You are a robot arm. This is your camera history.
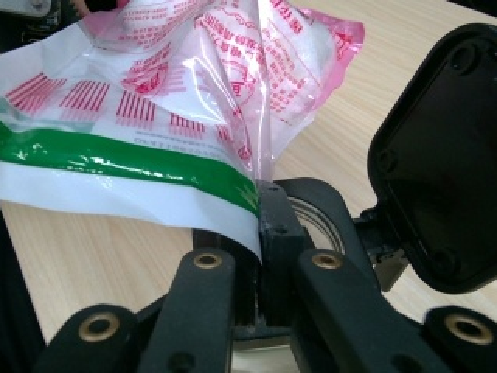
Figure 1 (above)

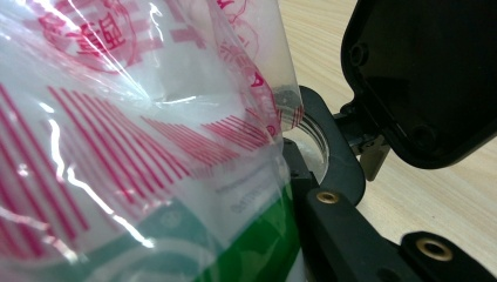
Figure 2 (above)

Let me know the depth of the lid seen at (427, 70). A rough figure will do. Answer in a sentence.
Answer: The lid seen at (427, 70) sits about 0.09 m away.
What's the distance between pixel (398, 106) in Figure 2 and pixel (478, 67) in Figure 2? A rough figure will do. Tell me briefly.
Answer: Around 0.03 m, point to point.
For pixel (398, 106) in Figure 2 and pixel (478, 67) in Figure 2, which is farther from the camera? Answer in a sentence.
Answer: Pixel (398, 106) in Figure 2 sits farther back.
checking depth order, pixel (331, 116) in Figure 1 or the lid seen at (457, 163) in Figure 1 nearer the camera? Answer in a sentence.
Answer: The lid seen at (457, 163) in Figure 1 sits closer.
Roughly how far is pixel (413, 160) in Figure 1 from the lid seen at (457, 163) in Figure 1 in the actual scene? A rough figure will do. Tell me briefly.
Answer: Approximately 0.02 m.
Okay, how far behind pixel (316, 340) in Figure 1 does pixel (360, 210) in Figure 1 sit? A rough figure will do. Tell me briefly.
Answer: Estimated 0.19 m.
